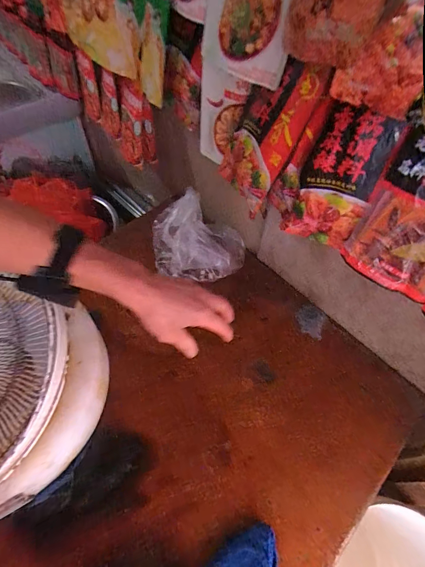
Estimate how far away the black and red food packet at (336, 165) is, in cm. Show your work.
Edge pixels: (367, 108), (308, 237)
Physical size: about 21.7 cm
Size in the image = sqrt((367 - 308)^2 + (237 - 108)^2) = 142 px
Focal length: about 300 px
Depth = focal length * physical size / size in the image = 300 * 21.7 / 142 = 45.8 cm
